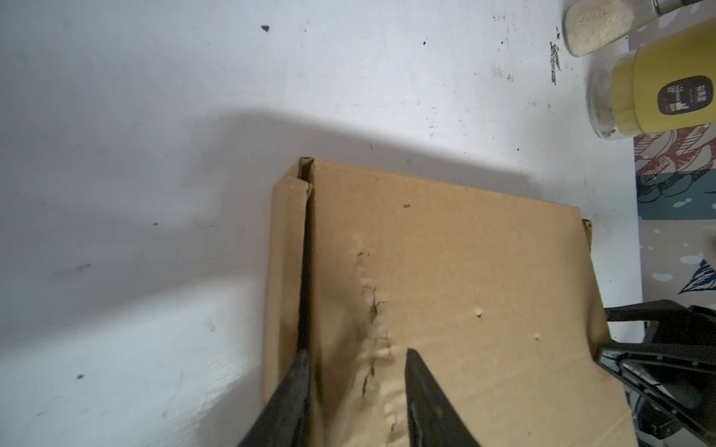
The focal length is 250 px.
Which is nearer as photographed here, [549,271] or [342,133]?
[342,133]

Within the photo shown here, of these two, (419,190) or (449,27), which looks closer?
(419,190)

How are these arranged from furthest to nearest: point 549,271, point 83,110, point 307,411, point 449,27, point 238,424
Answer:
point 449,27 > point 549,271 > point 238,424 > point 83,110 > point 307,411

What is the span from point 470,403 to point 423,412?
3.20 inches

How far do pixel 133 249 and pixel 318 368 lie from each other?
99mm

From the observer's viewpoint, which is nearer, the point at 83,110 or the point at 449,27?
the point at 83,110

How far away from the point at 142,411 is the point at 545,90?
441mm

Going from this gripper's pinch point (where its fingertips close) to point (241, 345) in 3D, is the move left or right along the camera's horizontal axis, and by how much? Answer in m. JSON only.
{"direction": "left", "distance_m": 0.063}

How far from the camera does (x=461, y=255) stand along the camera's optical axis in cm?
14.7

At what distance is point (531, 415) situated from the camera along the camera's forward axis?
0.150 m

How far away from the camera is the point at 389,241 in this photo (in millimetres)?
125

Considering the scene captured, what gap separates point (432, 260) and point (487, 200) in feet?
0.222

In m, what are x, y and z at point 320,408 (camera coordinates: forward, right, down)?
(0.095, -0.014, 0.067)

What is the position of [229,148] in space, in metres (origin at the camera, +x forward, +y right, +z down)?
(0.135, -0.068, -0.035)

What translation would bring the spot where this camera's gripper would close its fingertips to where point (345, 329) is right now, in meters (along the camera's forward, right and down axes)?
(0.012, -0.004, -0.007)

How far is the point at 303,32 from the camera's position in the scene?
0.508ft

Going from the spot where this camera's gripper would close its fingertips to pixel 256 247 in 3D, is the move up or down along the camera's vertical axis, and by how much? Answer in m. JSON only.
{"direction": "up", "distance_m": 0.035}

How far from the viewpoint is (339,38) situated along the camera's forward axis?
16.7 centimetres

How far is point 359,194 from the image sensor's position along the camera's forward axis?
0.399ft

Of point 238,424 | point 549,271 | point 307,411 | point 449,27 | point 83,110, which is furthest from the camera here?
point 449,27

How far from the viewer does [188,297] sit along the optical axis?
12.7 centimetres

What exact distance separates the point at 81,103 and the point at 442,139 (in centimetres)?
21.9

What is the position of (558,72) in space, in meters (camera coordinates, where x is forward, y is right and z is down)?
(0.318, 0.256, -0.173)

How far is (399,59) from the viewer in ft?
0.630

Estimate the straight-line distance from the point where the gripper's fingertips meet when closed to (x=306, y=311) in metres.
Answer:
0.027

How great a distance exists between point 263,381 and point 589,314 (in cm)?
25.3

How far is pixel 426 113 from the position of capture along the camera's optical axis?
8.10 inches
